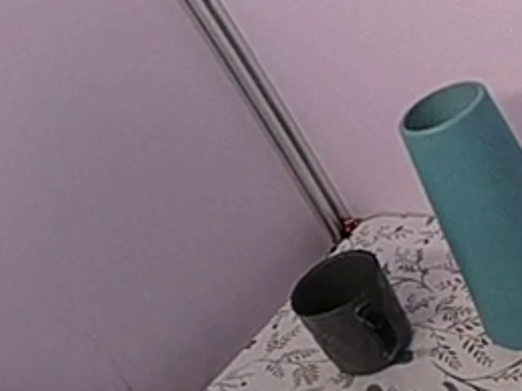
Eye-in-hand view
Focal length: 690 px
In a horizontally flipped, selfie-style version of this photo, is the dark mug on the right or left? -> left
If an object at the centre and the dark mug were listed from right to left, would the dark mug be listed before or after the centre object? -> before
